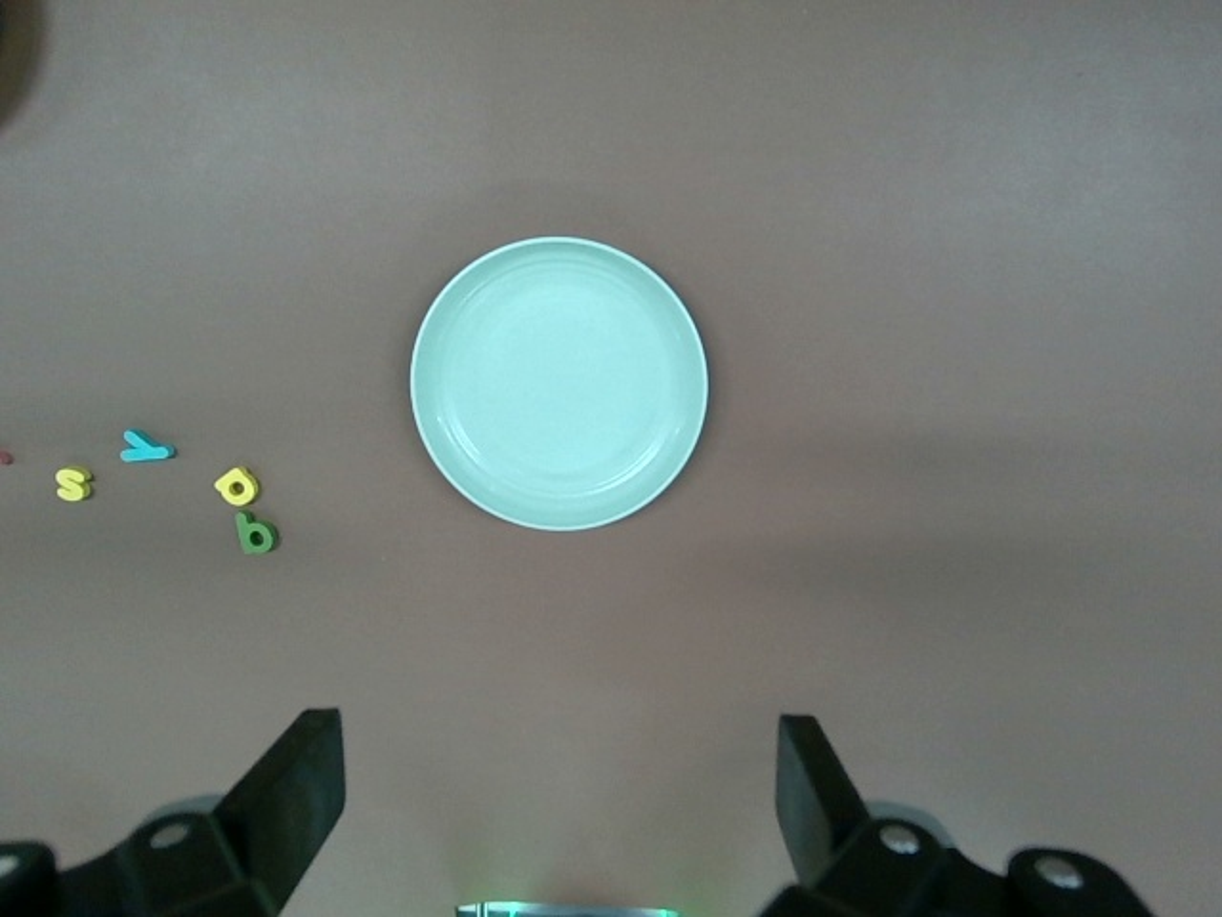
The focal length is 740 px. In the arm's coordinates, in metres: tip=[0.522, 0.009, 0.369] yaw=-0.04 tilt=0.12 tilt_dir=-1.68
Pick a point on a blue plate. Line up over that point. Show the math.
Blue plate: at (558, 362)
Going straight down, the gripper lands at: (599, 423)
Gap right in the image: about -0.027 m
Gap up in the image: about 0.043 m
Image right, in the arm's axes = (cos(yaw), sin(yaw)) = (cos(-0.04), sin(-0.04)) = (0.999, -0.040)
Image up, in the arm's axes = (-sin(yaw), cos(yaw)) = (0.040, 0.999)
Move = gap right * image right + gap up * image up = -0.027 * (0.999, -0.040) + 0.043 * (0.040, 0.999) = (-0.025, 0.044) m
New position = tip + move = (0.522, 0.009) + (-0.025, 0.044) = (0.497, 0.053) m
Distance to move = sqrt((-0.025)^2 + 0.044^2) = 0.051 m
Already lined up (within 0.02 m)? 0.051 >= 0.02, so no
